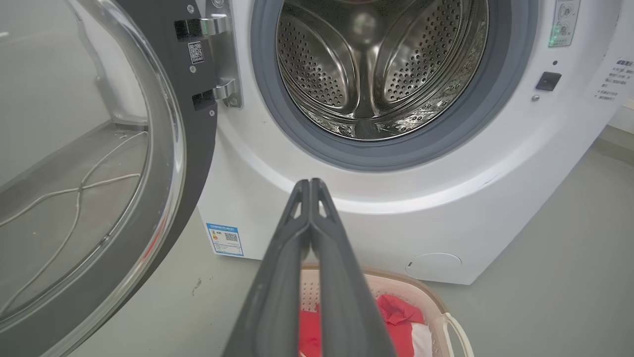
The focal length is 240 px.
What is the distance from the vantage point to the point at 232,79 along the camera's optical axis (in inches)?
13.11

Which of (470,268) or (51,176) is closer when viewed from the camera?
(51,176)

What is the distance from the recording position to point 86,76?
0.187 m

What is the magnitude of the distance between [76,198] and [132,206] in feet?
0.147

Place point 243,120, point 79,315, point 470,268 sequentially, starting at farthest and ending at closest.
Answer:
point 470,268, point 243,120, point 79,315

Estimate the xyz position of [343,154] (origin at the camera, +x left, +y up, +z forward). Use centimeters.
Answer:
(-4.5, 2.8, 39.8)

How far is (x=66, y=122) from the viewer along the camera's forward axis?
0.614 feet

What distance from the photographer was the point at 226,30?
29.7 cm

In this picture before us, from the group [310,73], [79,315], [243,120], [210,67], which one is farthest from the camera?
[310,73]

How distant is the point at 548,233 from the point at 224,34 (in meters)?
0.983

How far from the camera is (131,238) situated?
22.6cm

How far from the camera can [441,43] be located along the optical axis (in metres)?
0.626

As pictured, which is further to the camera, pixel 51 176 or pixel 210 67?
pixel 210 67

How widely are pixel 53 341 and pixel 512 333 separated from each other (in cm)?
72.9

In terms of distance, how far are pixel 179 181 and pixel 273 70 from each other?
7.87 inches

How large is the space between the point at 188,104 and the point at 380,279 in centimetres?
41.6

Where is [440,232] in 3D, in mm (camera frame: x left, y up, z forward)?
(-233, -114, 455)

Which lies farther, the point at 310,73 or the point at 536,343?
the point at 310,73

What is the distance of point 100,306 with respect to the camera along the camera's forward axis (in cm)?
18.3

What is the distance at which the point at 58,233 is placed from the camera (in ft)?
0.681

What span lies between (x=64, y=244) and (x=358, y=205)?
0.388 meters

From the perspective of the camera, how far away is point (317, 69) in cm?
69.4

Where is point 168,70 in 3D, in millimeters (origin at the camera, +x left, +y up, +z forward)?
(146, 101, 240)
